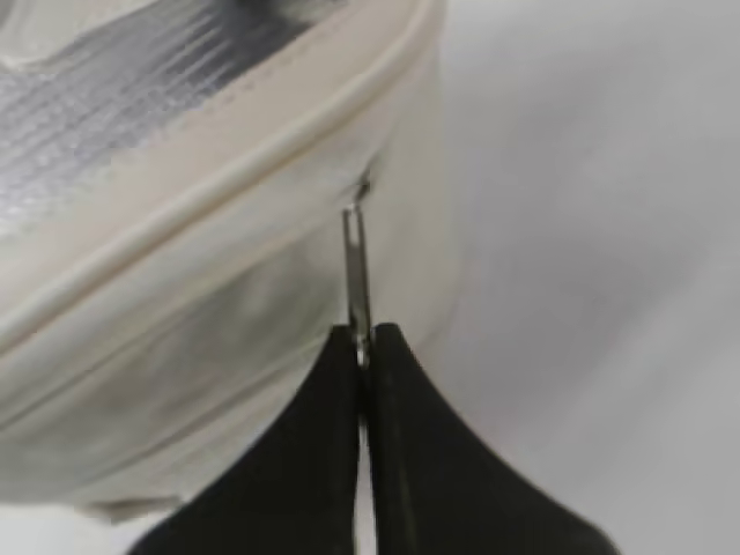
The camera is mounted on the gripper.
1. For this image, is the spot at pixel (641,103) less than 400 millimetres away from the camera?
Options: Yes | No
Yes
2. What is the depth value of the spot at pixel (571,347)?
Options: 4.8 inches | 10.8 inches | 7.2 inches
7.2 inches
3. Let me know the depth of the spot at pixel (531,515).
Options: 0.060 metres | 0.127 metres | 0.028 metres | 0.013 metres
0.060 metres
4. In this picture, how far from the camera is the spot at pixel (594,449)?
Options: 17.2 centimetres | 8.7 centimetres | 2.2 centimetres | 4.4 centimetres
17.2 centimetres
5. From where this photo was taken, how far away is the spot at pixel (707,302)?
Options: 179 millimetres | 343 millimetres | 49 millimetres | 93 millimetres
179 millimetres
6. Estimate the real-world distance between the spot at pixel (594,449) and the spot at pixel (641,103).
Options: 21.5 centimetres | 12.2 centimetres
12.2 centimetres
